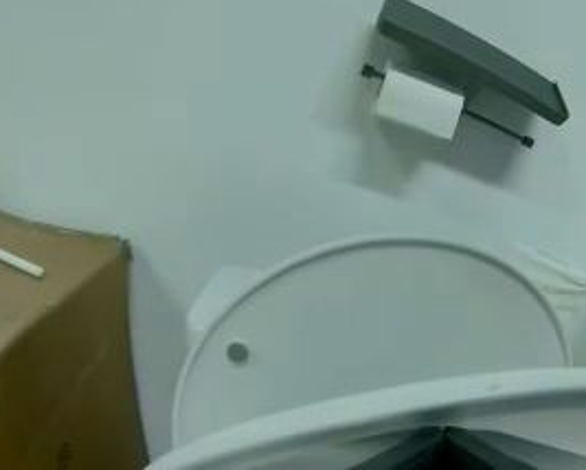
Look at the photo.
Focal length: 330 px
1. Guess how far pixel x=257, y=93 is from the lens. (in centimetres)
45.3
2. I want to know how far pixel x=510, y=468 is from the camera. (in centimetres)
5.8
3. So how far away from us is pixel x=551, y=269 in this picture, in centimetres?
22.9
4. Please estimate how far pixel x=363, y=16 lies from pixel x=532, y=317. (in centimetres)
42.4
